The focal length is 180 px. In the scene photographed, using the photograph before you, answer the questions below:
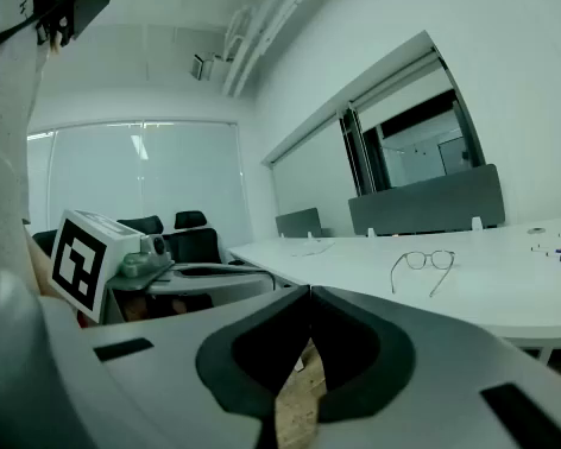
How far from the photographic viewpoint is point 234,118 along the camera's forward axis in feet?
7.459

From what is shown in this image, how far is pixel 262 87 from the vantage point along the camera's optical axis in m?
2.113

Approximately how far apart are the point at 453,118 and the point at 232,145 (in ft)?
7.878

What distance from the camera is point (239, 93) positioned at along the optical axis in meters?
2.216

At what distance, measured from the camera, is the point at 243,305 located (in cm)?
8.6

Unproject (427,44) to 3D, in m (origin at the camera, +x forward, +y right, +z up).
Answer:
(0.503, 0.817, 1.025)

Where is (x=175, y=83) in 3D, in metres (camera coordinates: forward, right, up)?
(1.917, -1.553, 1.865)

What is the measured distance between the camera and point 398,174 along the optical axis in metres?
1.272

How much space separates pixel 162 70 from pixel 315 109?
240.5 cm

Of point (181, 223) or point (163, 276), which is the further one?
point (181, 223)

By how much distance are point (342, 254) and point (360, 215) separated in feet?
1.165

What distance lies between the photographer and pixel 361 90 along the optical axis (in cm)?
101.6

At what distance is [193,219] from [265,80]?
6.658 feet

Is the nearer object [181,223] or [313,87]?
[313,87]

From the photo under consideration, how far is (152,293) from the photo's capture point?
118 mm

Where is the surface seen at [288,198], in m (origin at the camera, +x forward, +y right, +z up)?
(2.200, 0.092, 0.312)

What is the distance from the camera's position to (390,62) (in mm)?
704

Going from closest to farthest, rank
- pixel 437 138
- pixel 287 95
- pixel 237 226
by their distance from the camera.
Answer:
pixel 437 138, pixel 287 95, pixel 237 226

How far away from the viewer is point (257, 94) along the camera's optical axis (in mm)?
2288

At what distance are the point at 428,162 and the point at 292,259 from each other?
122.3 cm

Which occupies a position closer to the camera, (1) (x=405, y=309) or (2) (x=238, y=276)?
(1) (x=405, y=309)

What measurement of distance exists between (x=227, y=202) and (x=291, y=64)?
1756 mm

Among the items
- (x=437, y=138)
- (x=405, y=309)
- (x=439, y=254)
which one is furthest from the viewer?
(x=437, y=138)
